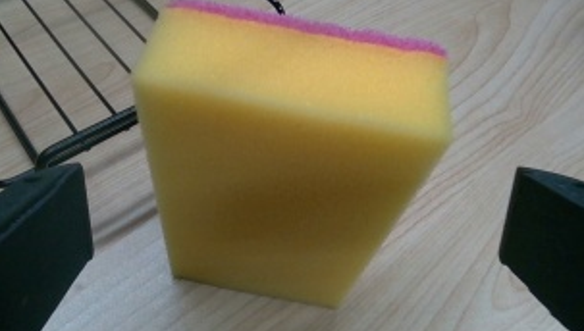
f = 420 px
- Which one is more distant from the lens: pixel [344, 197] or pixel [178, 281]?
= pixel [178, 281]
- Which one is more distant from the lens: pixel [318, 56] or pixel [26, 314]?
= pixel [318, 56]
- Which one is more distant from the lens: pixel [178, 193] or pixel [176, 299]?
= pixel [176, 299]
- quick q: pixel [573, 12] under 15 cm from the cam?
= no
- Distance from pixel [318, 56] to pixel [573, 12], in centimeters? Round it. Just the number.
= 33
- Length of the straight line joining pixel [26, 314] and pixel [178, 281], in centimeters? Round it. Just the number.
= 11
